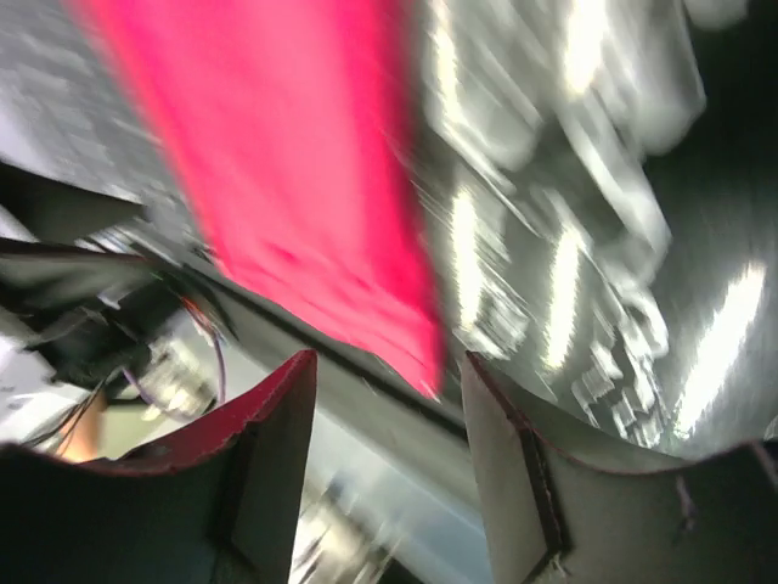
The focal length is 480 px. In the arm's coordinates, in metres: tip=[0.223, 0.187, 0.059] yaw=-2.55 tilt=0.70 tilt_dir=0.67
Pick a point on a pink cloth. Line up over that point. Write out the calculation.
Pink cloth: pixel (271, 100)
Where the gripper would land: (479, 262)
Error right in the image ≈ -0.099 m
Error up in the image ≈ 0.029 m
Image right, in the arm's axes = (cos(yaw), sin(yaw)) = (cos(-2.55), sin(-2.55)) = (-0.830, -0.558)
Image up, in the arm's axes = (-sin(yaw), cos(yaw)) = (0.558, -0.830)
Move = error right * image right + error up * image up = -0.099 * (-0.830, -0.558) + 0.029 * (0.558, -0.830) = (0.098, 0.031) m
Goal = tip + move = (0.223, 0.187) + (0.098, 0.031) = (0.321, 0.218) m
Distance to move = sqrt(0.098^2 + 0.031^2) = 0.103 m
Lined up before the move (within 0.02 m)? 0.103 >= 0.02, so no
